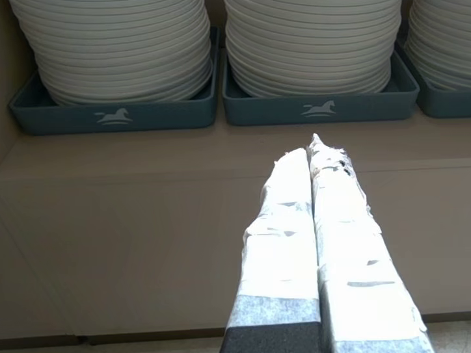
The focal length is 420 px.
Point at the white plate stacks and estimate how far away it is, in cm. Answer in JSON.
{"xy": [311, 17], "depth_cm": 46.7}
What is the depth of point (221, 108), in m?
0.572
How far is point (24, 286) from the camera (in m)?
0.596
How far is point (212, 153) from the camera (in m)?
0.505
